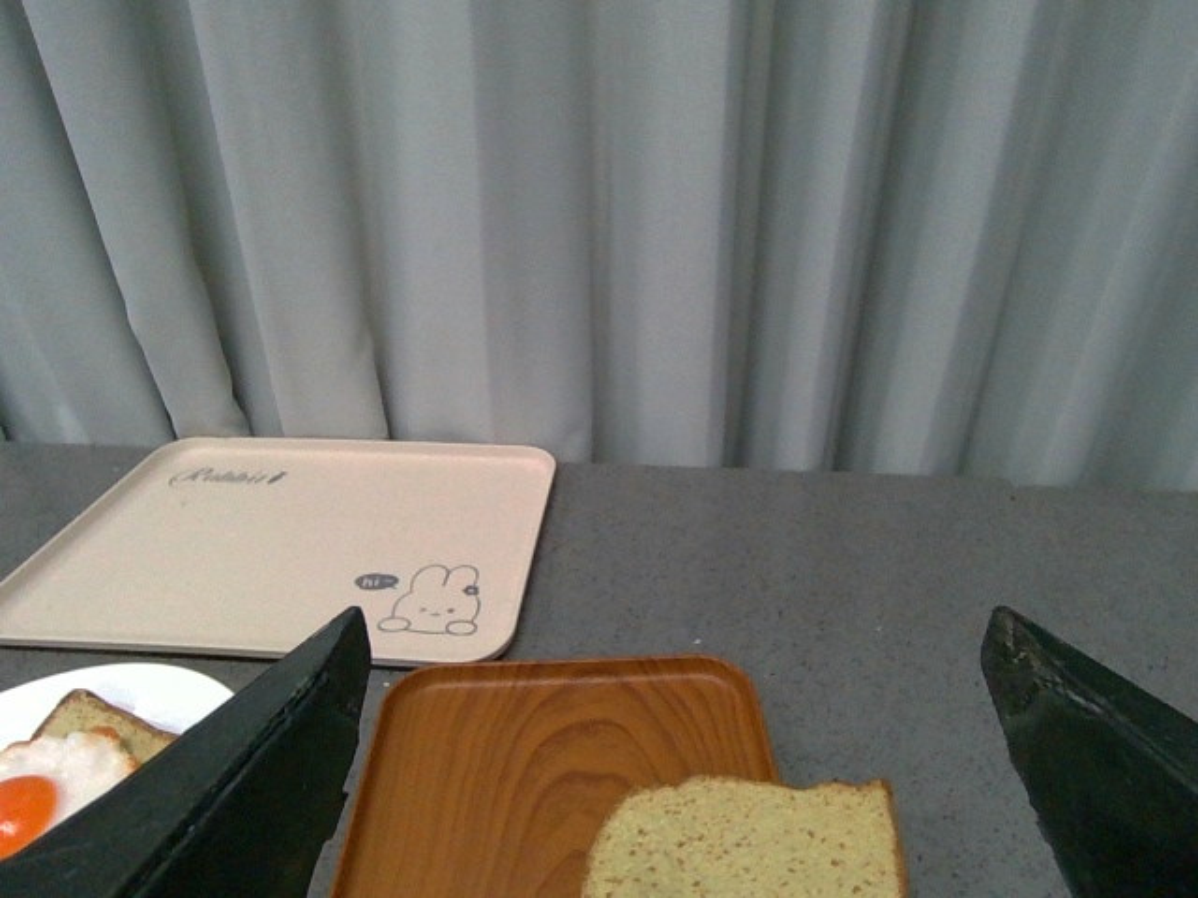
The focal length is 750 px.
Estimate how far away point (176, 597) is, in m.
0.534
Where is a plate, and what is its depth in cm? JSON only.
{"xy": [173, 696], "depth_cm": 42.5}
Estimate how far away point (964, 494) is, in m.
0.643
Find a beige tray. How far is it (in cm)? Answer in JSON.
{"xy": [231, 543], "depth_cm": 58.9}
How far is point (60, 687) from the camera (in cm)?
43.8
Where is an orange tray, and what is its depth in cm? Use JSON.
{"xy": [500, 762], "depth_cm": 41.3}
